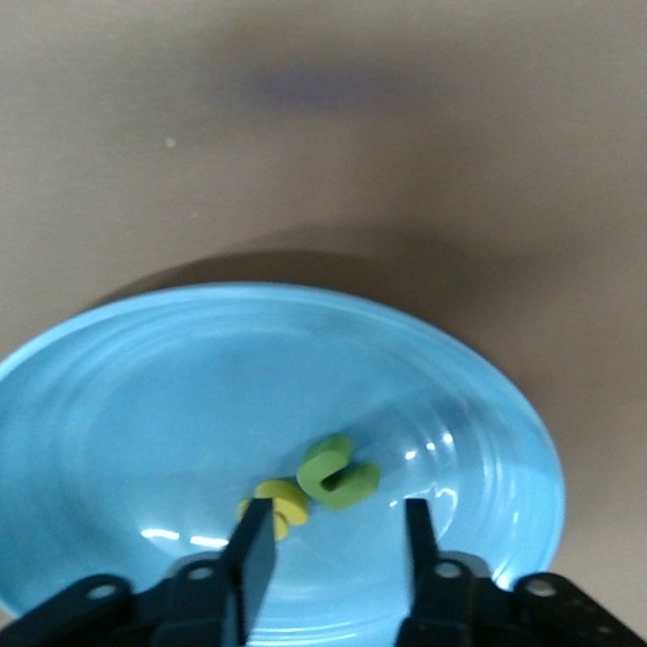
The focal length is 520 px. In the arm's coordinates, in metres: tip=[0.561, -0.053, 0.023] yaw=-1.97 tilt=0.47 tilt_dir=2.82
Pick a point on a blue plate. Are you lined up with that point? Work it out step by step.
Blue plate: pixel (107, 452)
Going straight down, the gripper lands at: (338, 493)
Error right in the picture: about -0.076 m
Error up in the picture: about 0.016 m
Picture right, in the arm's axes = (cos(yaw), sin(yaw)) = (cos(-1.97), sin(-1.97)) = (-0.389, -0.921)
Picture up, in the arm's axes = (-sin(yaw), cos(yaw)) = (0.921, -0.389)
Move = error right * picture right + error up * picture up = -0.076 * (-0.389, -0.921) + 0.016 * (0.921, -0.389) = (0.044, 0.064) m
Goal = tip + move = (0.561, -0.053) + (0.044, 0.064) = (0.605, 0.011) m
Distance to move = sqrt(0.044^2 + 0.064^2) = 0.078 m
Lined up (within 0.02 m)? 0.078 >= 0.02, so no
